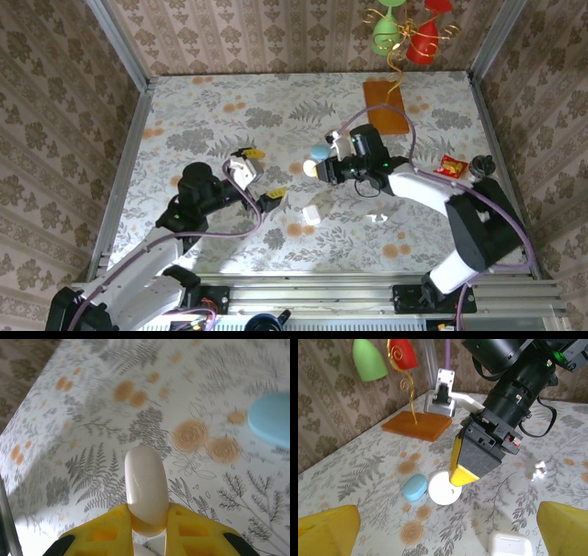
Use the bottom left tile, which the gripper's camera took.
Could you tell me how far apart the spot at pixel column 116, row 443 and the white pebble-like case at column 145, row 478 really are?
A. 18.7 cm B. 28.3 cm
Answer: A
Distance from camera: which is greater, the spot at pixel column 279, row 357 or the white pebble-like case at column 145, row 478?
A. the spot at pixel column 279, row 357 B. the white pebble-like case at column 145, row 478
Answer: A
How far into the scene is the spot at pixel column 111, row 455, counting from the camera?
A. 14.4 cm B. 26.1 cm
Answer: B
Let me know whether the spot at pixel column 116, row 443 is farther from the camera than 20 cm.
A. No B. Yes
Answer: B
